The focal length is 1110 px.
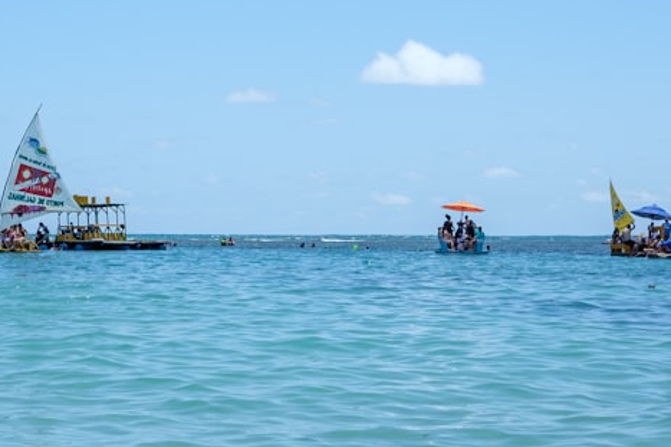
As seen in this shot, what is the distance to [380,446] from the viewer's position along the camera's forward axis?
11.1 metres

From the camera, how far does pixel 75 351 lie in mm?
18399

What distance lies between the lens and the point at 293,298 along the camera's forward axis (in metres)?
33.2

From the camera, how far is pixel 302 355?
18262 mm

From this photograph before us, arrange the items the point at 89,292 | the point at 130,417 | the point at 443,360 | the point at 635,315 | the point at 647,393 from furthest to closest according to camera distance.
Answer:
the point at 89,292 → the point at 635,315 → the point at 443,360 → the point at 647,393 → the point at 130,417

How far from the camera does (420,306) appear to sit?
29985 mm

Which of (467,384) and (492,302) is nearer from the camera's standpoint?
(467,384)

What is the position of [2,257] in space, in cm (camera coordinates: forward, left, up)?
(6738, 2057, -217)

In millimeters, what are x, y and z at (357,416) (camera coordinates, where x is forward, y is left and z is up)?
(12710, -229, -2166)

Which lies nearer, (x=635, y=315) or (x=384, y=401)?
(x=384, y=401)

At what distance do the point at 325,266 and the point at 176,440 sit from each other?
5015 cm

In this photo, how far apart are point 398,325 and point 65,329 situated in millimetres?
7051

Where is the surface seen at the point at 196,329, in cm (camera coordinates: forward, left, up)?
(2246, 283, -215)

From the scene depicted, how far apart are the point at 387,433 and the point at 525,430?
58.4 inches

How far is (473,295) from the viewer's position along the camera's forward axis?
35.3 metres

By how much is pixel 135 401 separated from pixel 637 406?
6008 millimetres

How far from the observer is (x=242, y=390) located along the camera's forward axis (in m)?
14.5

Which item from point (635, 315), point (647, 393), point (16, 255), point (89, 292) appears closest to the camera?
point (647, 393)

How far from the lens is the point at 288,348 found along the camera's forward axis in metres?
19.3

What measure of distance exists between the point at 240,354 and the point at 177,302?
1259cm

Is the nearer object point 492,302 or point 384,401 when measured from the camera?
point 384,401

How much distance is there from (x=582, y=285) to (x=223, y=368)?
1097 inches

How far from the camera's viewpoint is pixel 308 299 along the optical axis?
107ft
